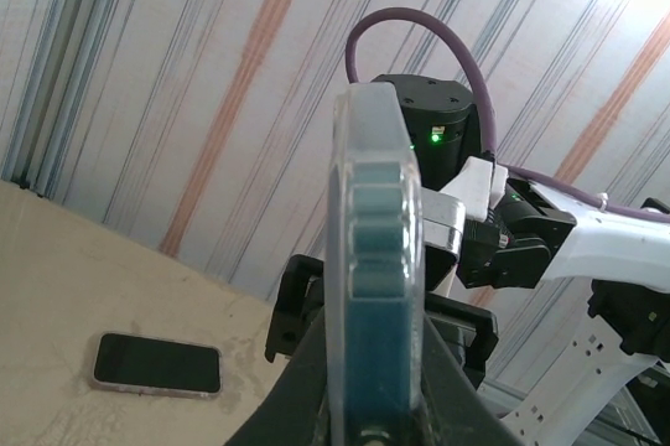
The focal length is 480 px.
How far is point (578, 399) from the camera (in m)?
0.491
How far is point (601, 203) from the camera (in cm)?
36.9
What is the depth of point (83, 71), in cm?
74.4
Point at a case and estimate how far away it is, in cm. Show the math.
Location: (373, 233)
Edge pixels: (325, 272), (424, 268)
Span in the image = sqrt((424 - 325)^2 + (272 - 268)^2) = 99 px
Physical span ≈ 1.4 cm
Depth = focal length * physical span / span in the image = 480 * 1.4 / 99 = 6.8 cm
